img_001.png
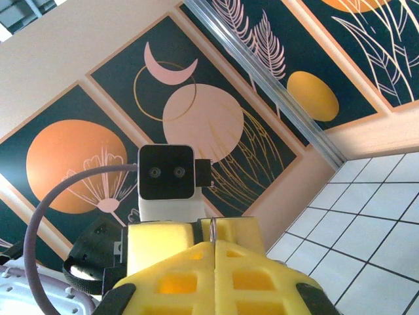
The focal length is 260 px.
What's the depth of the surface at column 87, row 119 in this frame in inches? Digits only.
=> 28.7
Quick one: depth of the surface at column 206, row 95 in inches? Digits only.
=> 31.8
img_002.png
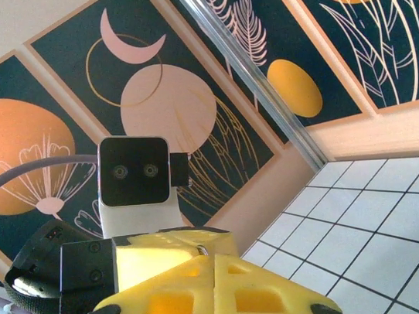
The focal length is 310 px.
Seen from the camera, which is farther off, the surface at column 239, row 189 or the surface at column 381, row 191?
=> surface at column 239, row 189
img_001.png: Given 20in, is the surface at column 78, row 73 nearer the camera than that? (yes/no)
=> No
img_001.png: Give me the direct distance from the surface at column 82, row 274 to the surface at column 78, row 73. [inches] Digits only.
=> 26.3
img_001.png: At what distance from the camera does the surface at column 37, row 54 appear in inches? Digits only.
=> 28.1
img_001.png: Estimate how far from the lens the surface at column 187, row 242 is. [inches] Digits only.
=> 4.1
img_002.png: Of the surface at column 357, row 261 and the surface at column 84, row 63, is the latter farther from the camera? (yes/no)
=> Yes
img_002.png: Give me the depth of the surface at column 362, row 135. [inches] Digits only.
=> 28.3
